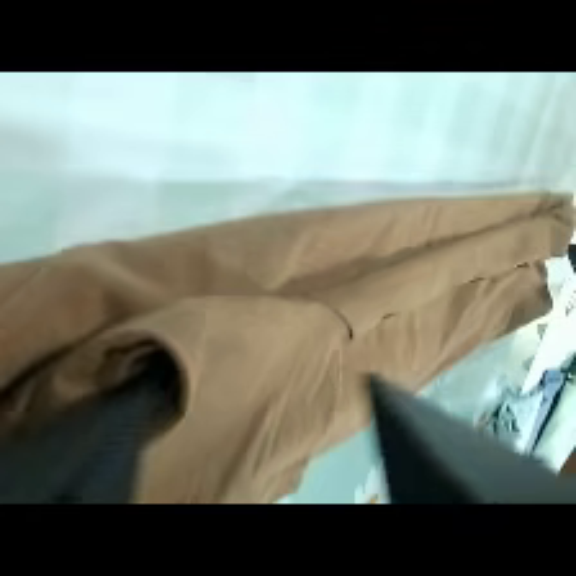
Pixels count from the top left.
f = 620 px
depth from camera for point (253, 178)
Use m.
About 0.262 metres.
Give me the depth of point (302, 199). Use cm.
It's 29.6 centimetres away.
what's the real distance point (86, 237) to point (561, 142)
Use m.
They're about 0.558 metres apart.
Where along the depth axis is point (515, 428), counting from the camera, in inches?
33.3 inches, roughly.
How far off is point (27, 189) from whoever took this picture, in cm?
It's roughly 18.2 centimetres from the lens.
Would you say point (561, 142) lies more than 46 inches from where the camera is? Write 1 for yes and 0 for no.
0
